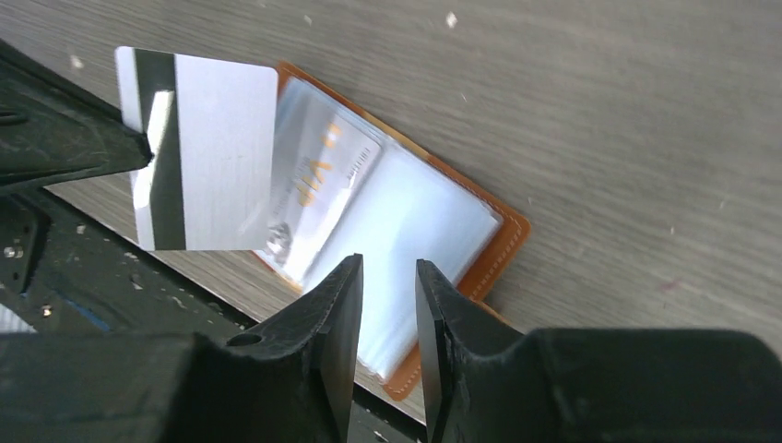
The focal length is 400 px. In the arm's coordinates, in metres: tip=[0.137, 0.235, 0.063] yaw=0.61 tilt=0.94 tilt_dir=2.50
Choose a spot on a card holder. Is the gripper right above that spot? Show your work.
Card holder: pixel (476, 277)
Going straight down, the gripper lands at: (411, 261)
Offset right in the image ≈ 0.027 m
Offset up in the image ≈ -0.007 m
Image right, in the arm's axes = (cos(yaw), sin(yaw)) = (cos(0.61), sin(0.61)) = (0.820, 0.573)
Image up, in the arm's axes = (-sin(yaw), cos(yaw)) = (-0.573, 0.820)
Move = offset right × image right + offset up × image up = 0.027 × (0.820, 0.573) + (-0.007) × (-0.573, 0.820) = (0.026, 0.010) m
New position = tip + move = (0.137, 0.235) + (0.026, 0.010) = (0.163, 0.245) m
Distance to move = √(0.026² + 0.010²) = 0.028 m
Lined up (within 0.02 m)? 0.028 ≥ 0.02, so no
